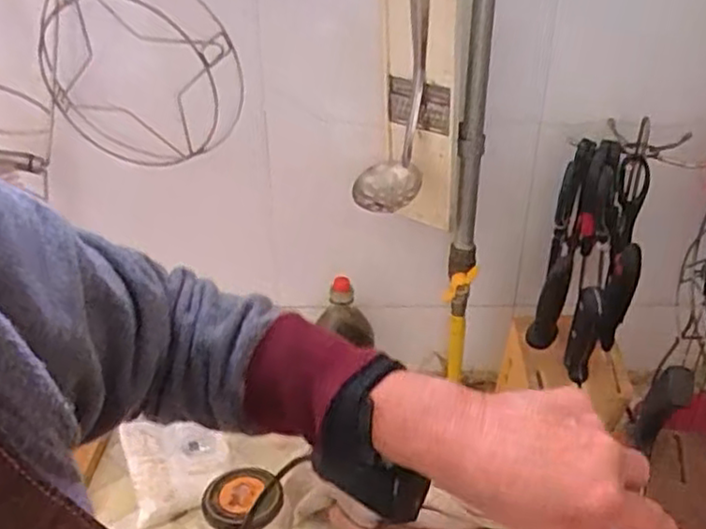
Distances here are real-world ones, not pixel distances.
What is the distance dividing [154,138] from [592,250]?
18.95 inches

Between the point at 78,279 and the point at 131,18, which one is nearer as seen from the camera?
the point at 78,279

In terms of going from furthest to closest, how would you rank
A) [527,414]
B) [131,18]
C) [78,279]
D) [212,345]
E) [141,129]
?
1. [141,129]
2. [131,18]
3. [212,345]
4. [527,414]
5. [78,279]

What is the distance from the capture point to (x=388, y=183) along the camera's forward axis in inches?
28.31

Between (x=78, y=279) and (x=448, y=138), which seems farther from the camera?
(x=448, y=138)

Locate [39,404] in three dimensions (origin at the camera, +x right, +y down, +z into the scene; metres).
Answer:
(-0.108, 0.048, 0.243)

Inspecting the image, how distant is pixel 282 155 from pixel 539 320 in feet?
1.190

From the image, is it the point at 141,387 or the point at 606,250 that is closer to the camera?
the point at 141,387

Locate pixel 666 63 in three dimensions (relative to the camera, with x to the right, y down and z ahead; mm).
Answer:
(495, -317, 1087)

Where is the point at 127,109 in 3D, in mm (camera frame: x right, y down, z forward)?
(-225, -155, 720)

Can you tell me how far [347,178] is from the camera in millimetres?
818

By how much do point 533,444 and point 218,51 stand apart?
1.555 feet

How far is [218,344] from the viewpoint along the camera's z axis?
39.5 centimetres

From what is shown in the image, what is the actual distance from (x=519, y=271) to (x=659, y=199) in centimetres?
18.4

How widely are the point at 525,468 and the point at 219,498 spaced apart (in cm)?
37.6

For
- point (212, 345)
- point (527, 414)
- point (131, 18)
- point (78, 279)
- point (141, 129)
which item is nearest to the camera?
point (78, 279)

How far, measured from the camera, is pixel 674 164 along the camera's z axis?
2.229 feet

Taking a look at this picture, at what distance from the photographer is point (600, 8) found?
0.995m

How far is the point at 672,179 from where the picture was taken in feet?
2.296

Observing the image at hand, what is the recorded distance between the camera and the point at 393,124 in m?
0.736

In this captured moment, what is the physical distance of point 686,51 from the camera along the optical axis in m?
1.049

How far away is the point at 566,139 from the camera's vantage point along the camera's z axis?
0.716 metres

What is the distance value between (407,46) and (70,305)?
1.572ft
